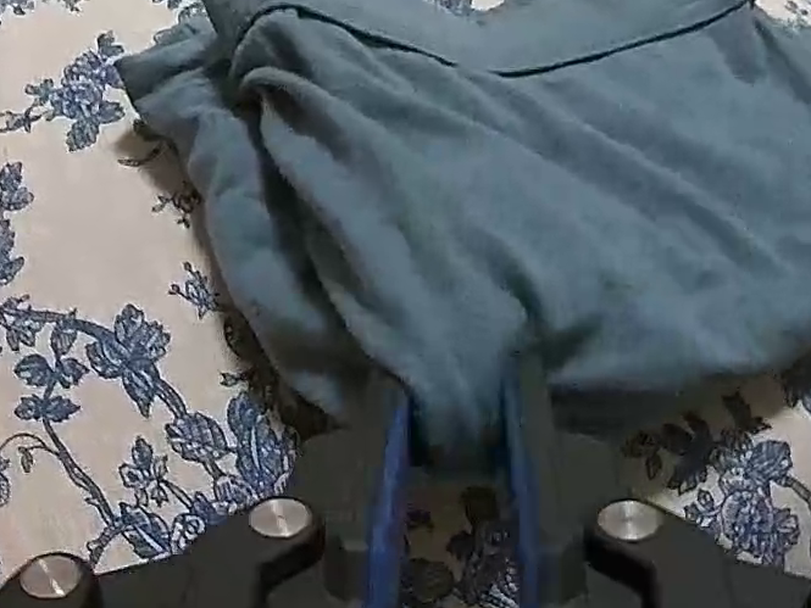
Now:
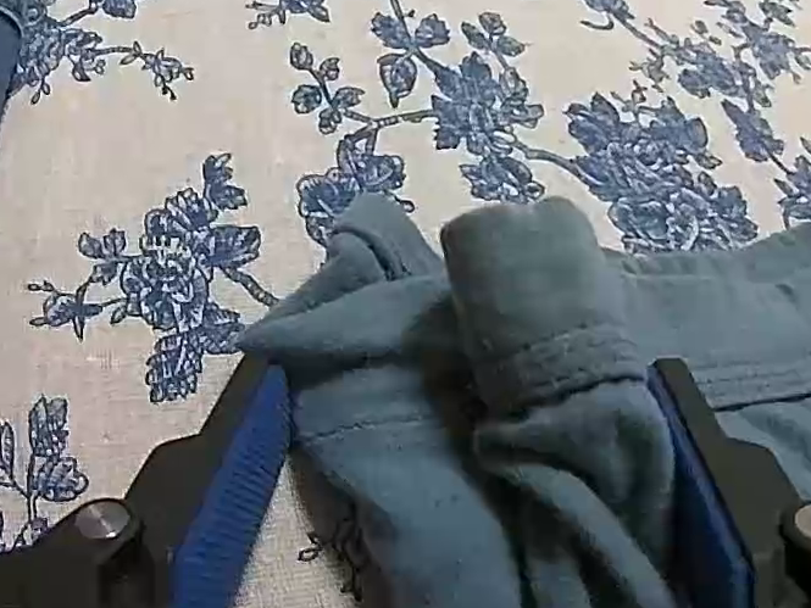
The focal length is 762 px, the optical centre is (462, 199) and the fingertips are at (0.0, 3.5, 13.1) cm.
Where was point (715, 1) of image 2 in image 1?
out of view
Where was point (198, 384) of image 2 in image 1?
[96, 138]
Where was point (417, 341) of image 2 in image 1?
[206, 52]
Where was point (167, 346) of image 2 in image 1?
[78, 125]
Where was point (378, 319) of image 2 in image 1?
[185, 49]
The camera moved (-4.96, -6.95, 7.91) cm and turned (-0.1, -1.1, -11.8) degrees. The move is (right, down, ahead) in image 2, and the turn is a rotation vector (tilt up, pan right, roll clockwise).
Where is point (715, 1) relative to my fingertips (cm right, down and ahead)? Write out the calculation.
Match in image 1: out of view, so can't triangulate
Depth: about 24.7 cm
Right of the camera: about 8.7 cm
Down from the camera: about -6.8 cm
From the fingertips = (right, down, depth) - fingertips = (8.7, -6.8, 24.7) - (0.0, 3.5, 13.1) = (8.7, -10.3, 11.6) cm
If I closed now, would that point be between the fingertips? no
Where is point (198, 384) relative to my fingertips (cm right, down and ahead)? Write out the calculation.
Match in image 1: (96, 138)
Lens distortion: too large to triangulate
Depth: about 12.2 cm
Right of the camera: about -4.5 cm
Down from the camera: about 3.2 cm
From the fingertips = (right, down, depth) - fingertips = (-4.5, 3.2, 12.2) - (0.0, 3.5, 13.1) = (-4.5, -0.3, -0.9) cm
If I closed now, would that point be between the fingertips? maybe
